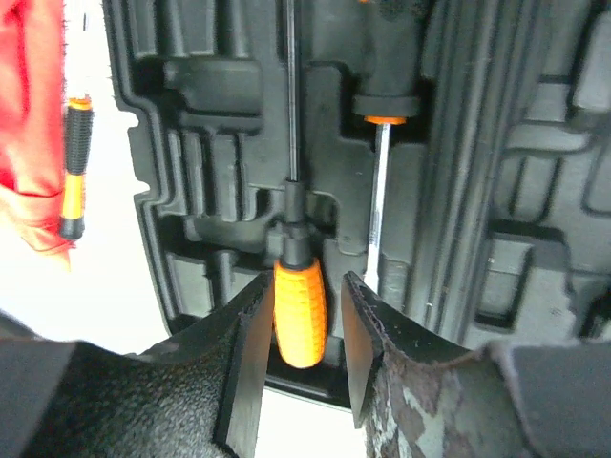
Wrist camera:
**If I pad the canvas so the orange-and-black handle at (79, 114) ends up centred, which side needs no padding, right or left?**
Right

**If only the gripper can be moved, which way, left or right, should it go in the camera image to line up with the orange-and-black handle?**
Left

